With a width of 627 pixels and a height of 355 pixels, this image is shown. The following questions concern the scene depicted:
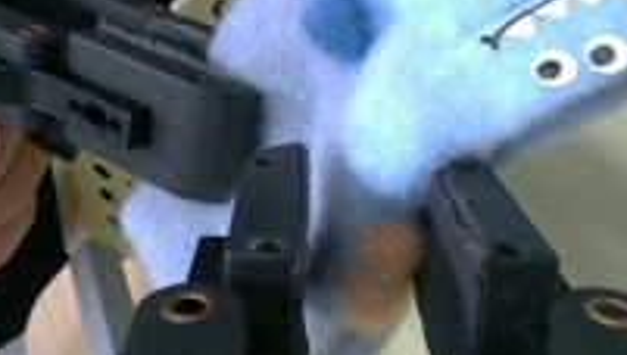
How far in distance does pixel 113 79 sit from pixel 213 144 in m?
0.03

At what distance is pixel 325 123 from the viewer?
0.417ft

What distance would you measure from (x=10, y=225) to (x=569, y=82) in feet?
0.62

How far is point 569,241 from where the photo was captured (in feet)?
0.70

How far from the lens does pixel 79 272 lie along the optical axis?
8.46 inches

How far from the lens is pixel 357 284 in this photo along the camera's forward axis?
94 millimetres

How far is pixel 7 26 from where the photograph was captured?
0.431ft

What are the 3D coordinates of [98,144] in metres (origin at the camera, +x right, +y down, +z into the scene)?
(-0.043, -0.007, 0.134)

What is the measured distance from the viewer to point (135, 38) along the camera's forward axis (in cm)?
15.6

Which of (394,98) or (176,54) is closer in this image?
(394,98)

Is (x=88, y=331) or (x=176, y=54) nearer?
(x=176, y=54)

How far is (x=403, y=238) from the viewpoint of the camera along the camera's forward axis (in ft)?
0.31

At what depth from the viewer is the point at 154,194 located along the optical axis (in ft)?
0.48

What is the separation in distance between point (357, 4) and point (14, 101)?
0.07 meters

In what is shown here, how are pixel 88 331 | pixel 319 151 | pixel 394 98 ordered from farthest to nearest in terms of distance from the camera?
1. pixel 88 331
2. pixel 319 151
3. pixel 394 98

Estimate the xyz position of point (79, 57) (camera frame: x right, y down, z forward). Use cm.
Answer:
(-4.7, -2.4, 13.3)

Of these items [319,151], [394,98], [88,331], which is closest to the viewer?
[394,98]

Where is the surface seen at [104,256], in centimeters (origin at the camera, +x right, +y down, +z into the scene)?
(-6.8, 2.6, 21.8)

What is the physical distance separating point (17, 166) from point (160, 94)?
0.339ft

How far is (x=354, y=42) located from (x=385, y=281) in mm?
53

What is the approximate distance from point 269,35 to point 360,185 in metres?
0.05

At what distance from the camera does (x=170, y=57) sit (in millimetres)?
132
